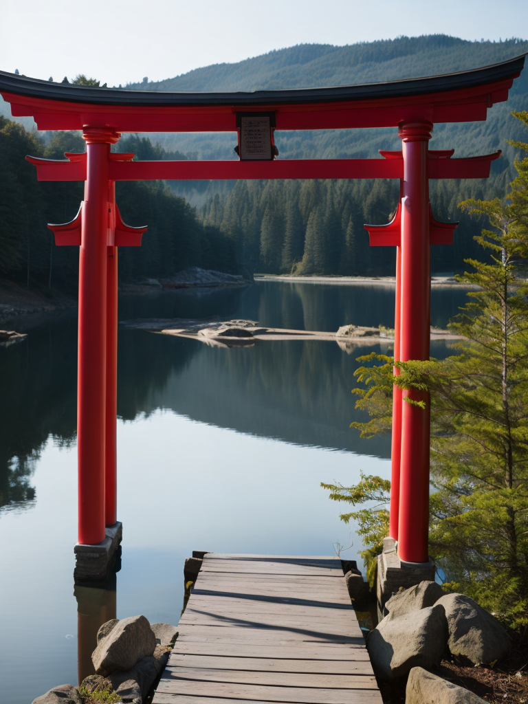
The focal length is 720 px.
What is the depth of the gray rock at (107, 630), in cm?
430.9
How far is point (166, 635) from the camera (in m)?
4.629
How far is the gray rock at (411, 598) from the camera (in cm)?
441.0
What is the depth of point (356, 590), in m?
5.348
